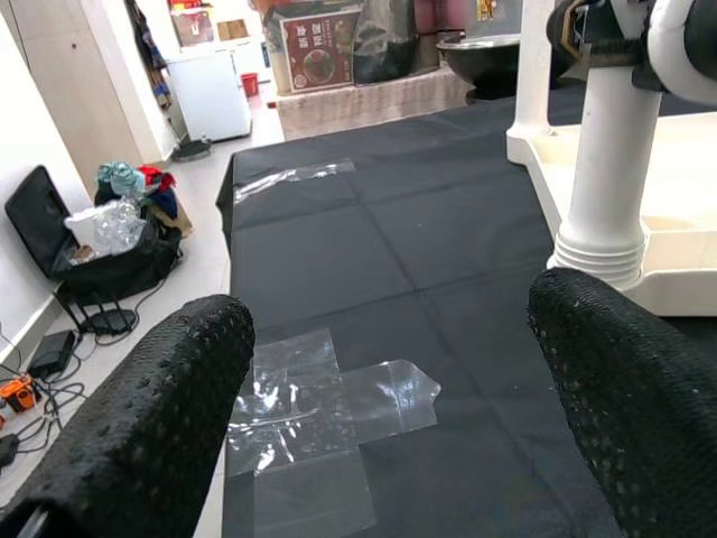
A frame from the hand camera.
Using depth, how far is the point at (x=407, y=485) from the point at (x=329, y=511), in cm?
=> 3.8 cm
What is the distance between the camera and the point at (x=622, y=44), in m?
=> 0.221 m
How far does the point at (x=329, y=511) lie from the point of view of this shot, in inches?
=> 8.2 in
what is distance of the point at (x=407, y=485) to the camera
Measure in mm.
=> 214 mm
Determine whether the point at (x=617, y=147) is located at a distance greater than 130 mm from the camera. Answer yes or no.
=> Yes
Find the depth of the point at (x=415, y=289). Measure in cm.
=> 35.2 cm
